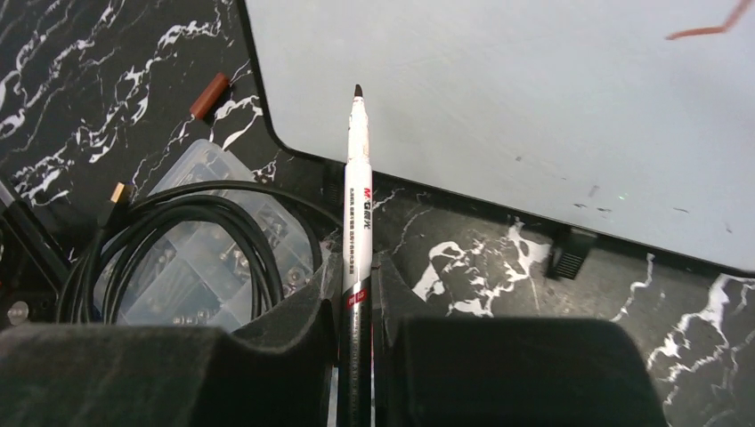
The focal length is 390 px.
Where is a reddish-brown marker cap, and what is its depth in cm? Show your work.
Pixel: (203, 104)
Edge pixels: (194, 115), (225, 76)
Apparent size = √((225 - 194)² + (115 - 76)²) = 50 px
Actual size ≈ 4.1 cm
Depth = focal length · actual size / apparent size = 390 · 4.1 / 50 = 32.0 cm
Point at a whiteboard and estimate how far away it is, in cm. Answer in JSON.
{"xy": [570, 117], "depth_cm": 17.7}
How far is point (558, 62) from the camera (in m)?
0.16
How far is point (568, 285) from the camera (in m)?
0.23
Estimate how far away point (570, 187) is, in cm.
20.2
